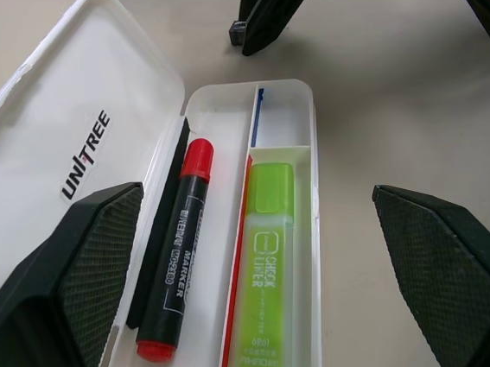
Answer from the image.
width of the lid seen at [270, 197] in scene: 2.4 centimetres
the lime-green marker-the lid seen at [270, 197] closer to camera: the lime-green marker
